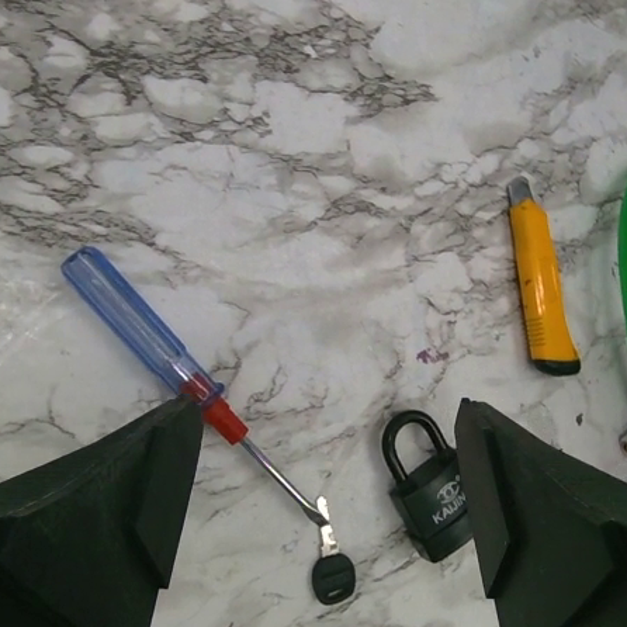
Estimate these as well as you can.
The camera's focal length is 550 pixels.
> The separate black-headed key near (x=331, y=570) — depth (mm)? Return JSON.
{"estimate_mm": 322}
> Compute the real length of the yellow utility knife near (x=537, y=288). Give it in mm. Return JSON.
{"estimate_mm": 140}
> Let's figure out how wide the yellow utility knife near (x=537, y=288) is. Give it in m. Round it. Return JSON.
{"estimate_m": 0.03}
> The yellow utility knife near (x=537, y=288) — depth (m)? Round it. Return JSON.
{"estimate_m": 0.38}
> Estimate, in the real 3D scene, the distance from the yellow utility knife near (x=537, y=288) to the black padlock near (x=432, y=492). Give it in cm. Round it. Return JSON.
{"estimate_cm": 16}
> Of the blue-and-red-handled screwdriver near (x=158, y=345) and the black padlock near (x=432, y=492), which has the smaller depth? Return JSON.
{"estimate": "blue-and-red-handled screwdriver"}
